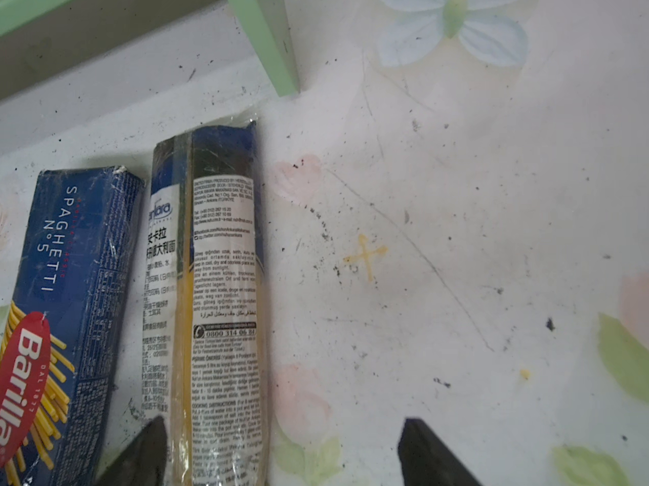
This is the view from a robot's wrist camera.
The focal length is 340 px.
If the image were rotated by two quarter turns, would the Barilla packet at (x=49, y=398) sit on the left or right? Right
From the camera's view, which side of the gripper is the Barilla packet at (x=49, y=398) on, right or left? Left
